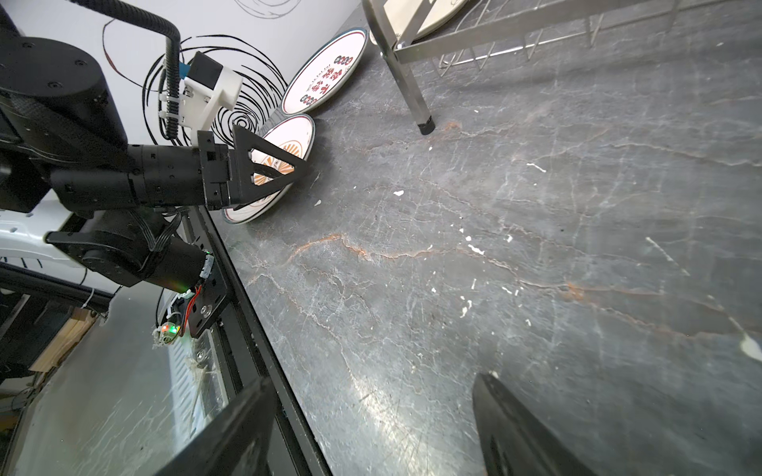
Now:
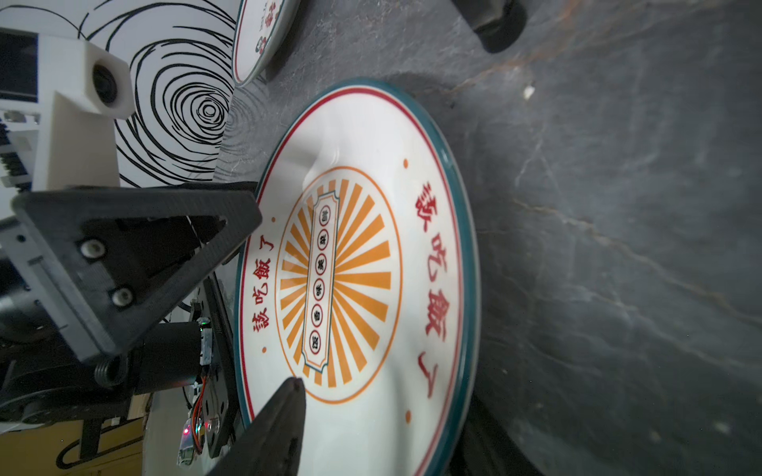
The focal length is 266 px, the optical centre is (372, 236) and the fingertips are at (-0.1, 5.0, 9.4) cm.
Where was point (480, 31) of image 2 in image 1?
[419, 125]
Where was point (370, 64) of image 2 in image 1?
[375, 127]
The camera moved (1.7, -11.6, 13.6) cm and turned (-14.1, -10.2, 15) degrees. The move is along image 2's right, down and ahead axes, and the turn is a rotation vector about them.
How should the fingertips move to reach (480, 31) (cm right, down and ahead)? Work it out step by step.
In image 1: (419, 125)
Lens distortion: small, but non-square pixels can throw off triangulation
Depth ≈ 9.5 cm
Right of the camera ≈ 3.9 cm
Down from the camera ≈ -6.9 cm
Offset = (right, down, depth) − fingertips = (3.9, -6.9, 9.5) − (-0.1, 5.0, 9.4) = (4.0, -11.9, 0.1) cm
Between the fingers? no
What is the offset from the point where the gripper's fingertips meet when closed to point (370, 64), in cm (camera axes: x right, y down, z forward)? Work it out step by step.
In image 1: (375, 127)
Lens distortion: small, but non-square pixels can throw off triangulation
Depth ≈ 16.1 cm
Right of the camera ≈ -0.1 cm
Down from the camera ≈ -9.8 cm
Offset = (right, down, depth) − fingertips = (-0.1, -9.8, 16.1) − (-0.1, 5.0, 9.4) = (0.0, -14.8, 6.7) cm
Between the fingers? no
